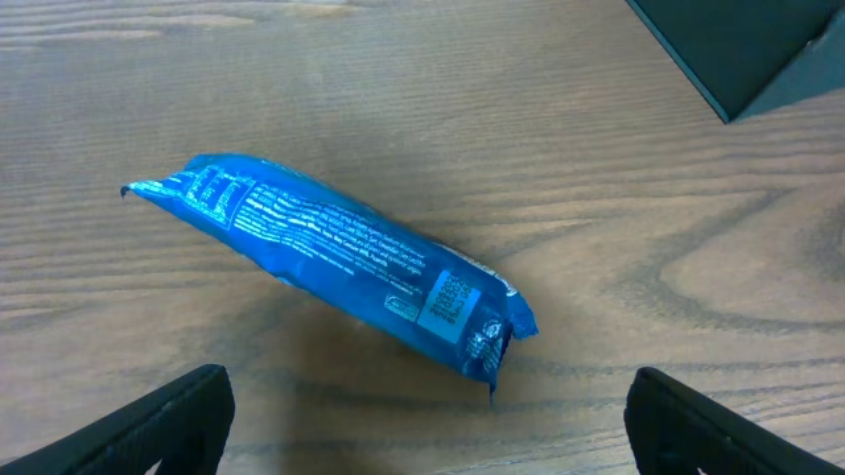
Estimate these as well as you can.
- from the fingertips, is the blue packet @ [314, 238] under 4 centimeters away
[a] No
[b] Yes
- [a] No
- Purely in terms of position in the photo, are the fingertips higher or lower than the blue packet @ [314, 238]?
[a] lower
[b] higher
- [a] lower
